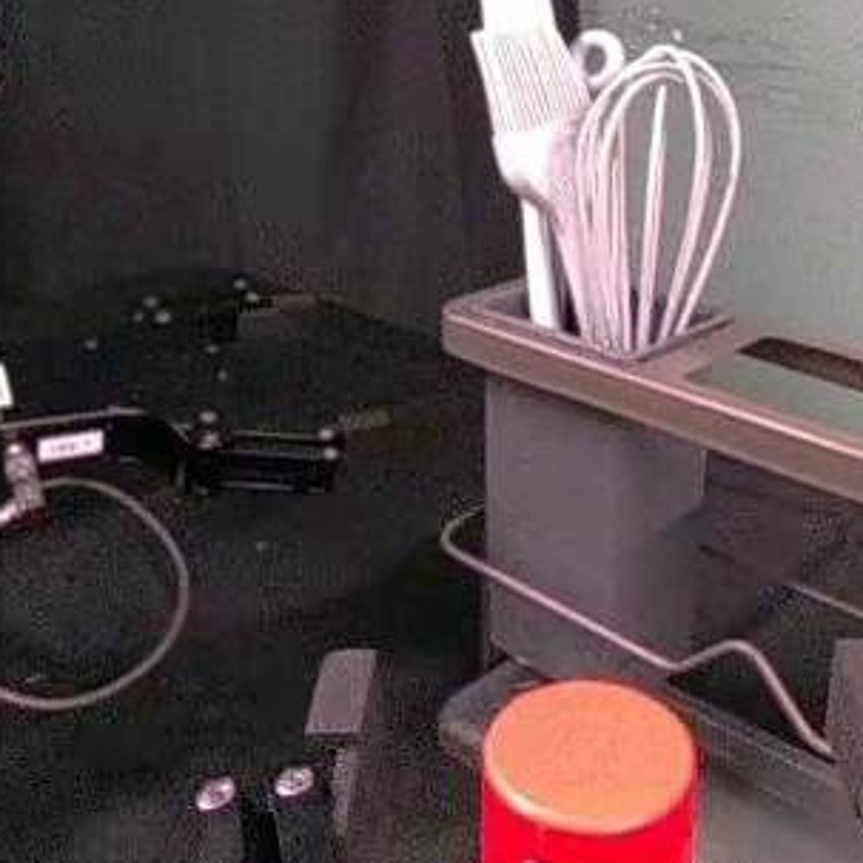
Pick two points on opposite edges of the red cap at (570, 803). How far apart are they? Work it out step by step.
Real span ≈ 2.8 cm
Edges: (479, 803), (696, 803)
Span in pixels = 696 − 479 = 217 px
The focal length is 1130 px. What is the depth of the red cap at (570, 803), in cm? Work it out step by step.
Depth = focal length × real span / span in pixels = 1130 × 2.8 / 217 = 14.6 cm
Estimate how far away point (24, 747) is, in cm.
38.9
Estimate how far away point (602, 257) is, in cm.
32.8
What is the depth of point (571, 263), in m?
0.330
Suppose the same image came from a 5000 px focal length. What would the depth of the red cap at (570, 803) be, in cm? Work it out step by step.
Depth = focal length × real span / span in pixels = 5000 × 2.8 / 217 = 64.5 cm
